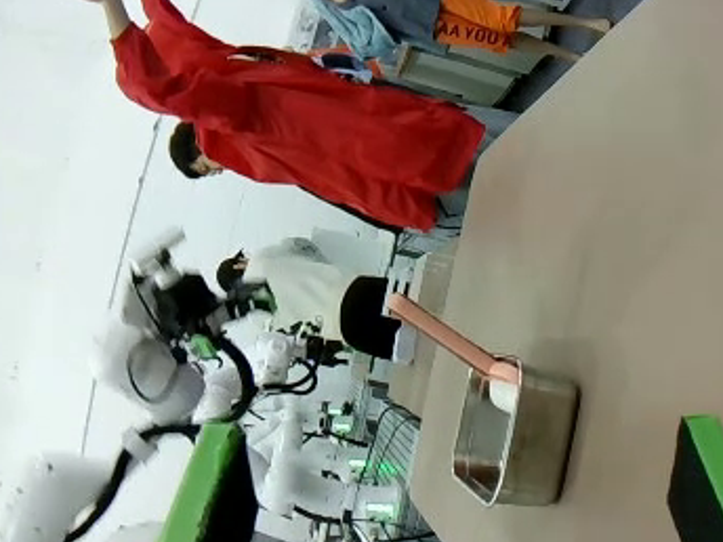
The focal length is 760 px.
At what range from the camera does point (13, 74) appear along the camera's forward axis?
14.430ft

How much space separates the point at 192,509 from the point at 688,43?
0.537m

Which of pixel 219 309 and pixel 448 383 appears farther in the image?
pixel 448 383

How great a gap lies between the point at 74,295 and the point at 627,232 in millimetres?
4389

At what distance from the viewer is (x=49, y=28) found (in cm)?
443.8

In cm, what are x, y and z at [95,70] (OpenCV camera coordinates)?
(-170.5, -123.0, 450.5)

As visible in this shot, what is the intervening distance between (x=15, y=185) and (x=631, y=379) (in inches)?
180.87

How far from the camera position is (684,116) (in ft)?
1.673

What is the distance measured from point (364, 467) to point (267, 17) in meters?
2.998

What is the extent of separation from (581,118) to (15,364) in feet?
14.503

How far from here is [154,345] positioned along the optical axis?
954 millimetres

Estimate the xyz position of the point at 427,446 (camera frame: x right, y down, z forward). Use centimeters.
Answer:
(9.8, 27.1, 115.0)

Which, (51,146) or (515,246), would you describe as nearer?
(515,246)

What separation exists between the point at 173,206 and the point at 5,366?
1470 mm

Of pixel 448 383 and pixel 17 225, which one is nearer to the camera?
pixel 448 383

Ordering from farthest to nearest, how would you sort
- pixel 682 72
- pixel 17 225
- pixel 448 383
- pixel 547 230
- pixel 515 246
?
pixel 17 225 → pixel 448 383 → pixel 515 246 → pixel 547 230 → pixel 682 72

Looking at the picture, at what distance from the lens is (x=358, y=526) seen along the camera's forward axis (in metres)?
2.273

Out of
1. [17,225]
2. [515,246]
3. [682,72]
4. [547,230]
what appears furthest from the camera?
[17,225]

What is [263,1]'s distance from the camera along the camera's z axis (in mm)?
4687

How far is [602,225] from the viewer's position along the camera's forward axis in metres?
0.631

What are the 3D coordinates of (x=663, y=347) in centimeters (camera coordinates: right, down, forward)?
(19.7, 5.2, 47.2)

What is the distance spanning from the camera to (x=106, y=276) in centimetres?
452.3

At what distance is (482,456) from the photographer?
74.3 centimetres
